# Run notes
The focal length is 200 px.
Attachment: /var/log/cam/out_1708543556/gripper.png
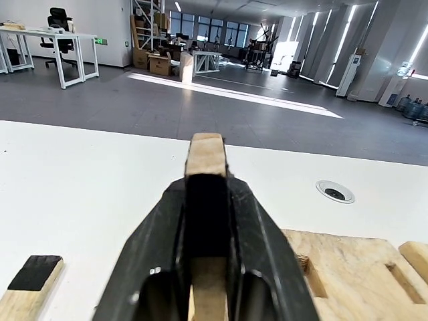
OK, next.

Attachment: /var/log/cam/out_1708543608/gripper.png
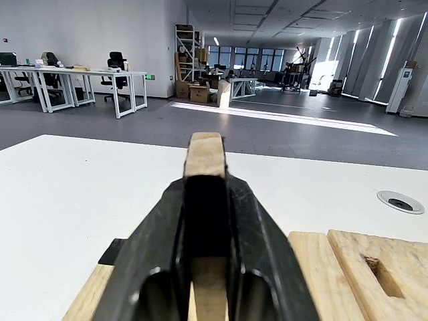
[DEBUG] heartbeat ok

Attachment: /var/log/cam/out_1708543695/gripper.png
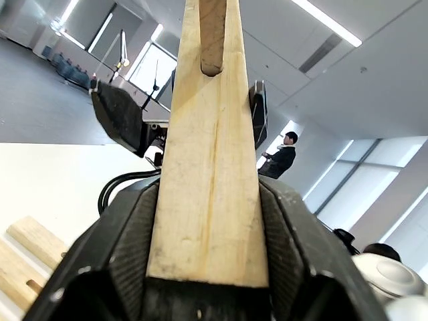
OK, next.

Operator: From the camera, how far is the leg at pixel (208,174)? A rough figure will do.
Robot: 8 cm
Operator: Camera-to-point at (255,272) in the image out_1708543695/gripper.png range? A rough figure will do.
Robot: 7 cm
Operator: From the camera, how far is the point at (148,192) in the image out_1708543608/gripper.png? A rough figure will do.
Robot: 33 cm
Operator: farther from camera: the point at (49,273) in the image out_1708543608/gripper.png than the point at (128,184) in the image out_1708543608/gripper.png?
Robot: No
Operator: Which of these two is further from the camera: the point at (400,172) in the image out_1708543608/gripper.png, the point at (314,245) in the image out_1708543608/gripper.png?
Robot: The point at (400,172) in the image out_1708543608/gripper.png
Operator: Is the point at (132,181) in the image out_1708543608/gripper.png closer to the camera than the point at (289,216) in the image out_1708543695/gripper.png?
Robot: No
